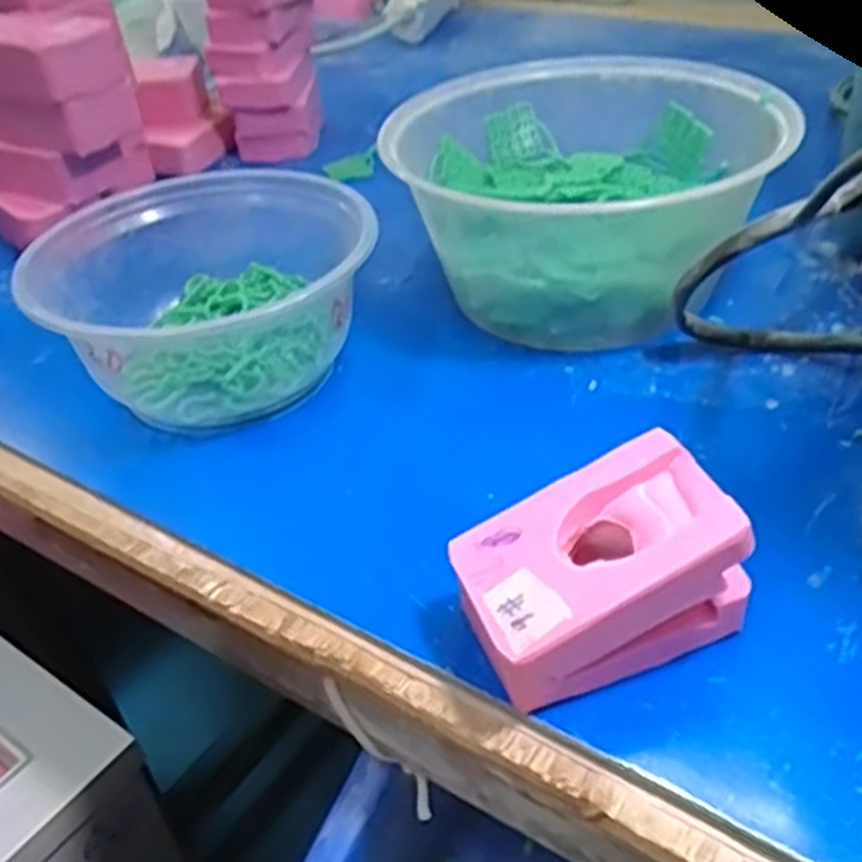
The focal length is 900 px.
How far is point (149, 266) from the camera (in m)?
0.34
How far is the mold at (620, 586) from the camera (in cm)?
24.7
